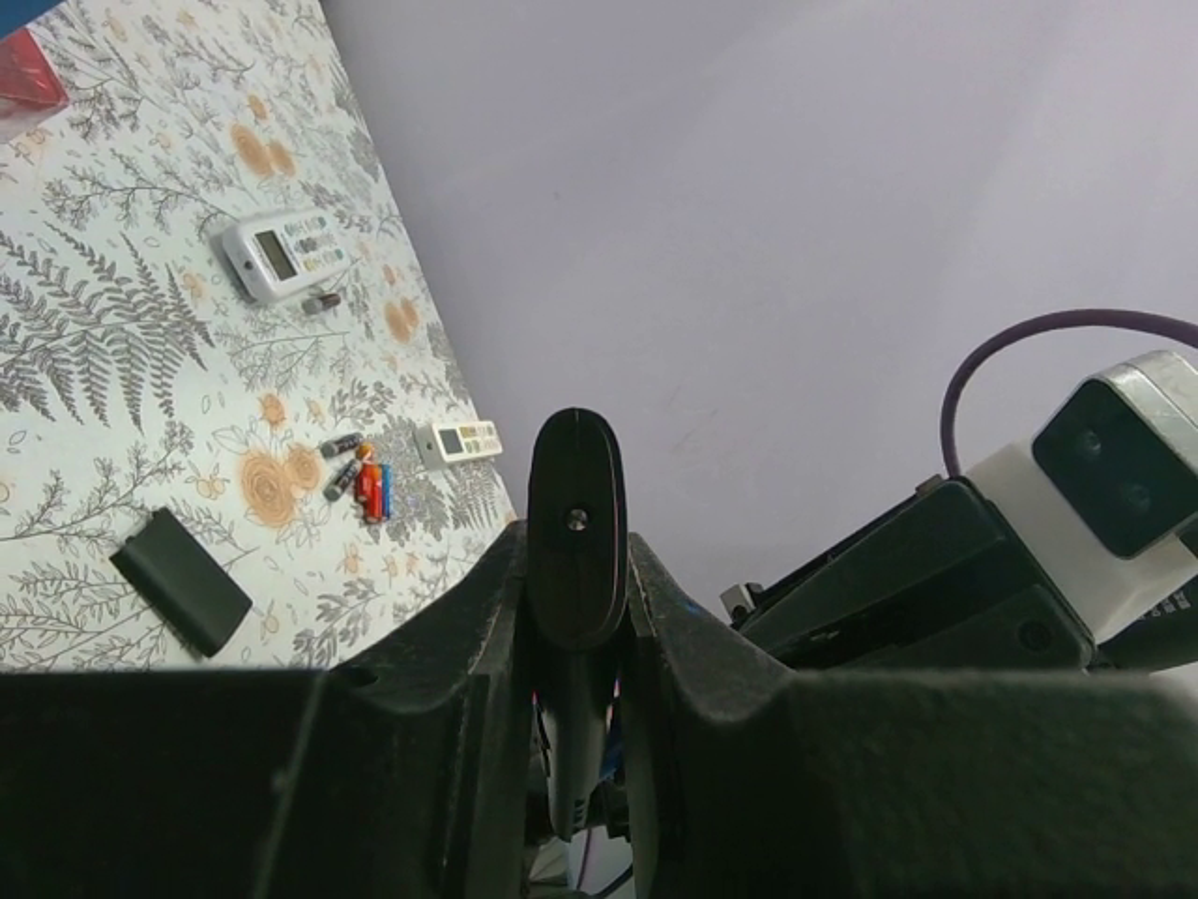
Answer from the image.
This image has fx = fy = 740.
The small black cover is approximately 0.035 m in width.
The physical length of the small black cover comes to roughly 0.059 m.
The camera depth at the small black cover is 0.312 m.
